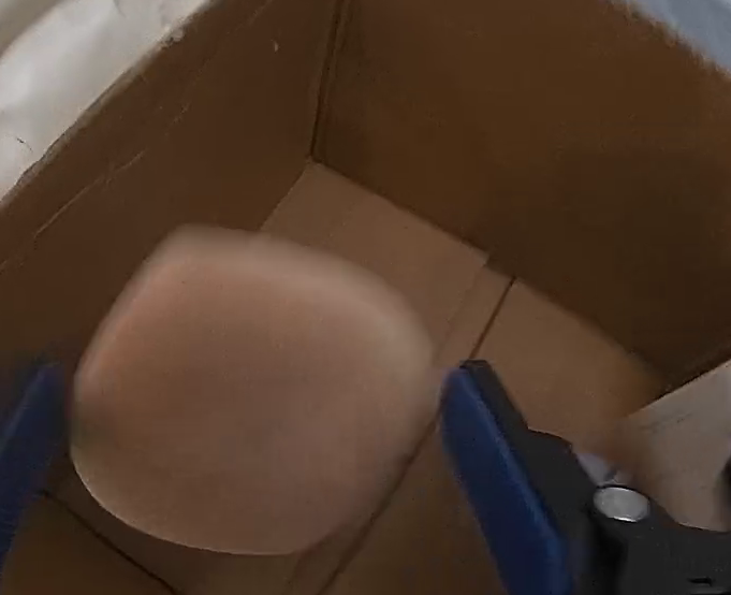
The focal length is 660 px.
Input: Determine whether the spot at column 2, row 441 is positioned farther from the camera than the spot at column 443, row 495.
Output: no
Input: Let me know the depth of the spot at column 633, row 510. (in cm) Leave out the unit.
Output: 8.0
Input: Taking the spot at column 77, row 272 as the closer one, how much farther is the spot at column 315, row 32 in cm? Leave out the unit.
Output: 8.1
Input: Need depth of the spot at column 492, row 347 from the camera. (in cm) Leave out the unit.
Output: 40.3
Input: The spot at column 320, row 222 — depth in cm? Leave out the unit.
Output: 41.4
